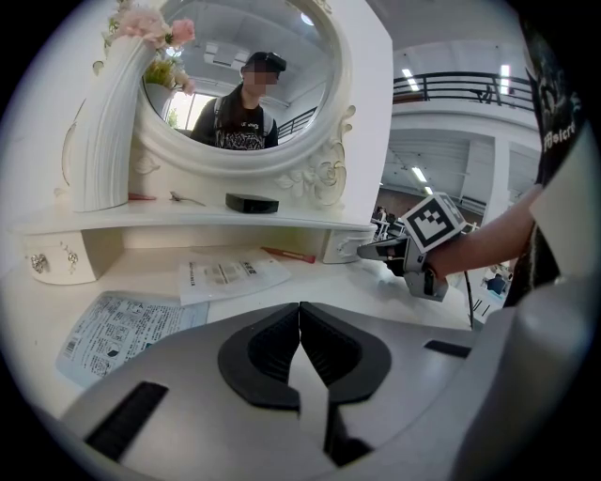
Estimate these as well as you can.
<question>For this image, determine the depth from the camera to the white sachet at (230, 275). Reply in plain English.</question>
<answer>I'd estimate 18.8 centimetres.</answer>
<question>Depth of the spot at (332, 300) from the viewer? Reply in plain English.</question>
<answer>Roughly 18.9 centimetres from the viewpoint.</answer>
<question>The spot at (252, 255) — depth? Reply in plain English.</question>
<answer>It's roughly 25.7 centimetres from the lens.</answer>
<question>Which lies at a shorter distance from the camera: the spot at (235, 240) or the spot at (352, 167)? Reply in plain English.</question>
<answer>The closer one is the spot at (235, 240).</answer>
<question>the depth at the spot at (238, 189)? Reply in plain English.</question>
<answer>It's about 25.3 centimetres away.</answer>
